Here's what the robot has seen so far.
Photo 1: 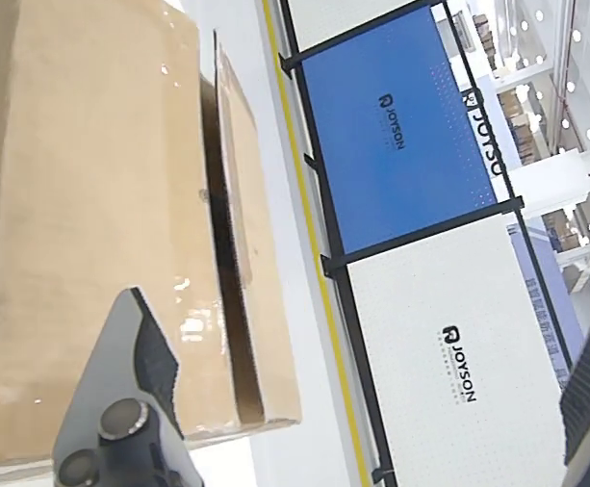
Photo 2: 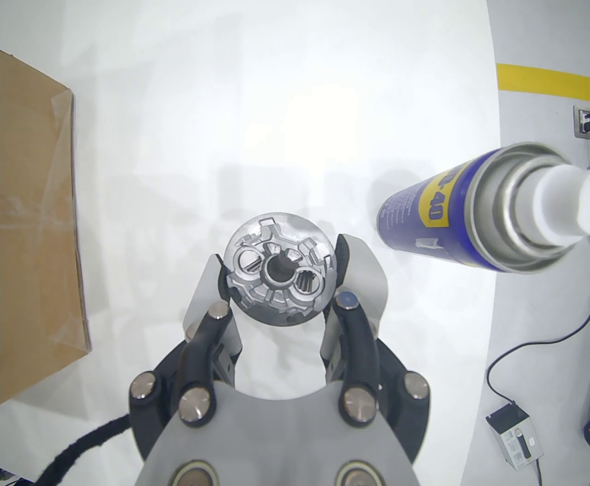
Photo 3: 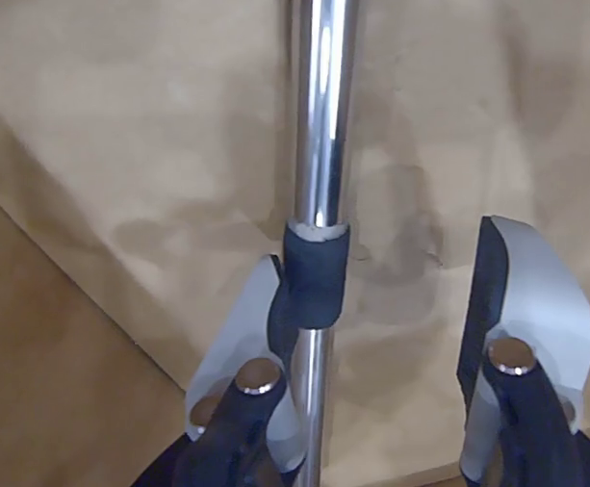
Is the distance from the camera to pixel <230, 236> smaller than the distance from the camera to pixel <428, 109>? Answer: No
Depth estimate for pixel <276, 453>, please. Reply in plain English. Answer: Pixel <276, 453> sits about 0.083 m away.
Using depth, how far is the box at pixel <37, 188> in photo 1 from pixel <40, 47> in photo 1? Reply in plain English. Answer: They're about 0.085 m apart.
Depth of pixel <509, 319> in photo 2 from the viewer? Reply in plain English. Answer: 0.691 m or so.
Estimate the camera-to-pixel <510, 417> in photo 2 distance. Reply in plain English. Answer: That's 0.677 m.
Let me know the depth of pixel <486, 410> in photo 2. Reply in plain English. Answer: Maybe 0.706 m.
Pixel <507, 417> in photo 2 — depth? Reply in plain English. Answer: Its depth is about 0.684 m.
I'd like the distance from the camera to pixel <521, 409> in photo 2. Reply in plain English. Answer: 0.683 m from the camera.
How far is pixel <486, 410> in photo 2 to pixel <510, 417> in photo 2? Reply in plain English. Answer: Roughly 0.082 m.
